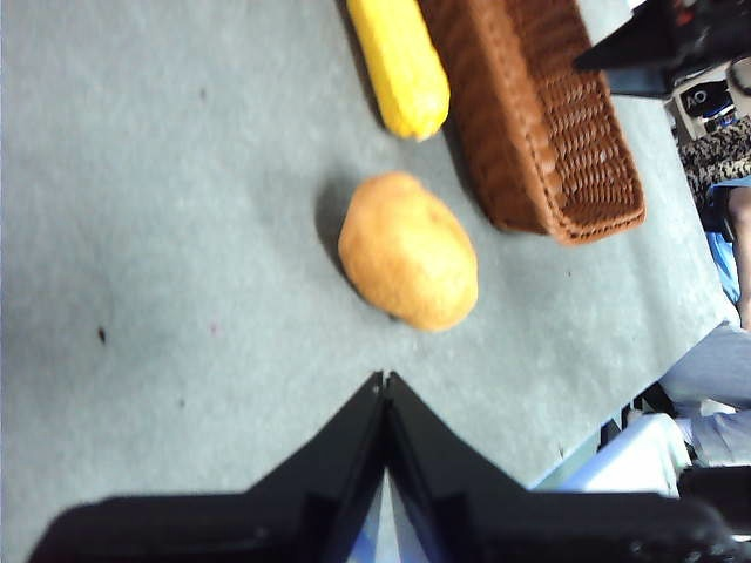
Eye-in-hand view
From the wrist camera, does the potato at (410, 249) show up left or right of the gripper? Right, that's it.
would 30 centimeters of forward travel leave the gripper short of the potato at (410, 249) Nope.
